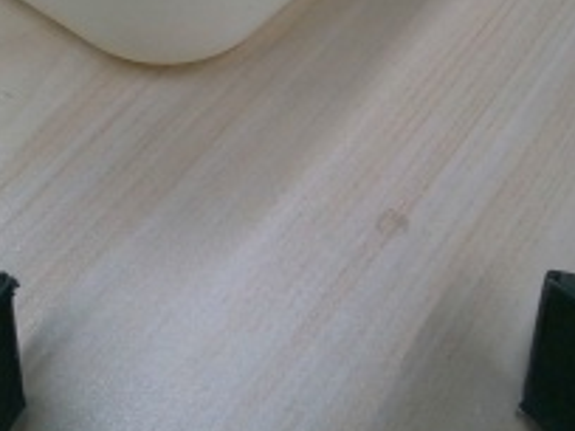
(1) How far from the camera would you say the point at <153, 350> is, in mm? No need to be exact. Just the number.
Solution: 102
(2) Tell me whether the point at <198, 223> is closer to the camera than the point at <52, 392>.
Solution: No.
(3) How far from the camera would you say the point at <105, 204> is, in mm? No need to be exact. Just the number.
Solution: 116
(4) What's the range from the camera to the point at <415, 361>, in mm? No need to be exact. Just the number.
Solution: 106
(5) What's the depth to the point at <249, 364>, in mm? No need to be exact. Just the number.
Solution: 102
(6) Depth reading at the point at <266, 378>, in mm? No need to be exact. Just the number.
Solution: 101
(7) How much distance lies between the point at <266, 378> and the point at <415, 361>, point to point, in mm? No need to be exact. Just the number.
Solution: 26
